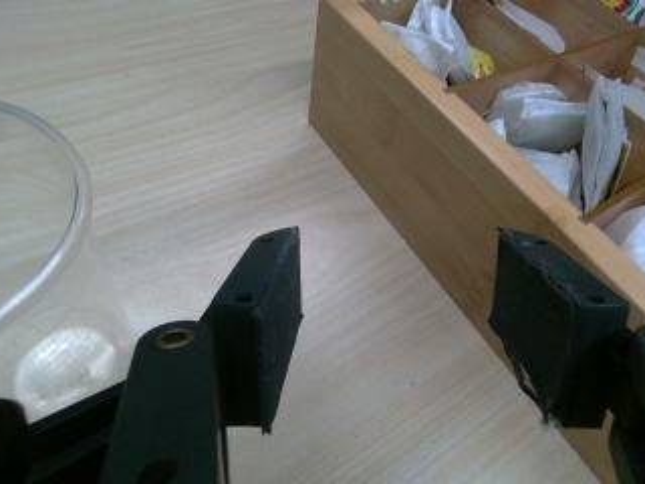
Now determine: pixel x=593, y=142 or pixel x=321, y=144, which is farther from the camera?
pixel x=321, y=144
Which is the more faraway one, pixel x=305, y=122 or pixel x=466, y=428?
pixel x=305, y=122
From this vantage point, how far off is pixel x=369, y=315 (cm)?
19.3
